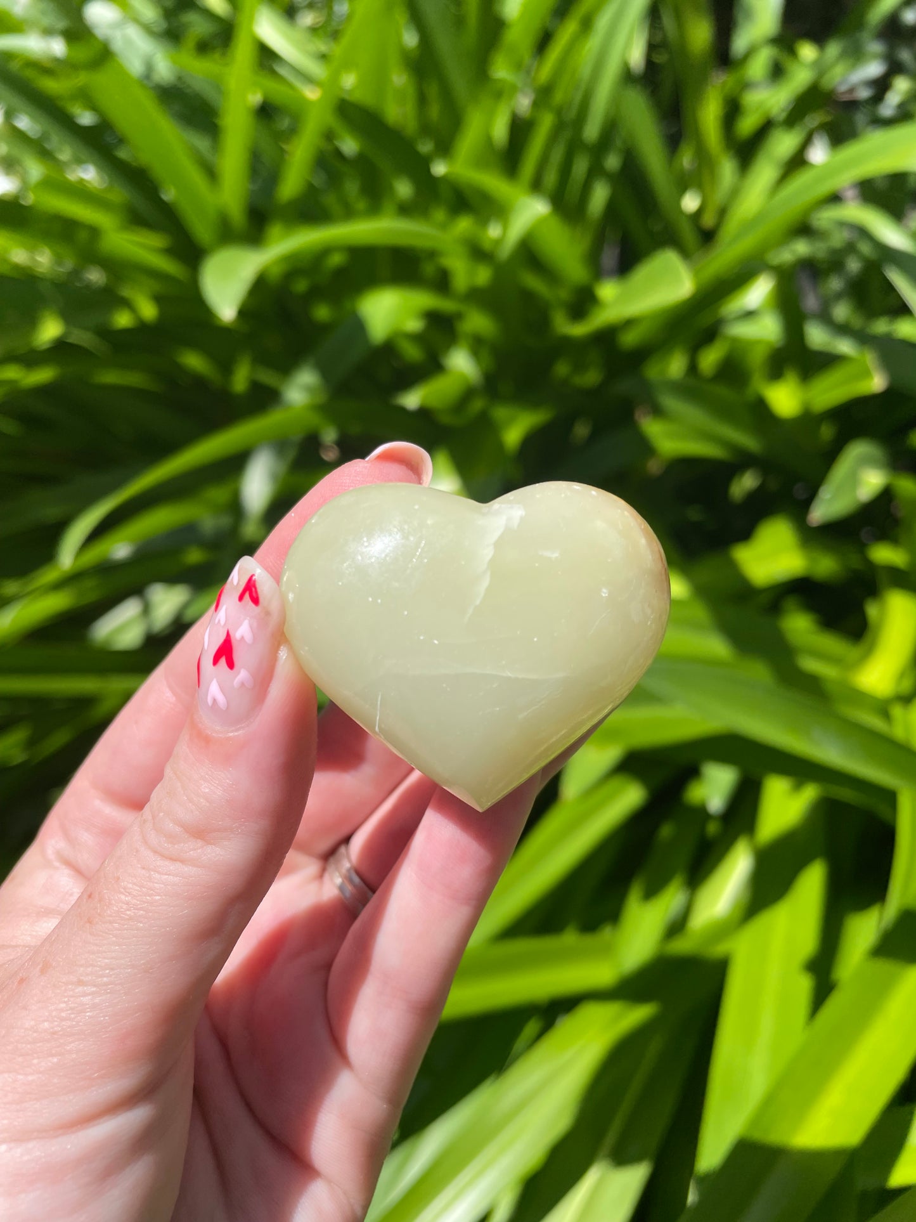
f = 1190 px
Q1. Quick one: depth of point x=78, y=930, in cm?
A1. 15.5 cm.

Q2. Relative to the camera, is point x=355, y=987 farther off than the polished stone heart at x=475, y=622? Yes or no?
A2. Yes.

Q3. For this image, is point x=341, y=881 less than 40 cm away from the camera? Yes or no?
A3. Yes.

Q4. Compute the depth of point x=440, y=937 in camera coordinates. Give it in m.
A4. 0.189 m.

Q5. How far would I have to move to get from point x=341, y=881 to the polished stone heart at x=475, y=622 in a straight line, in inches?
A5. 3.1 in.

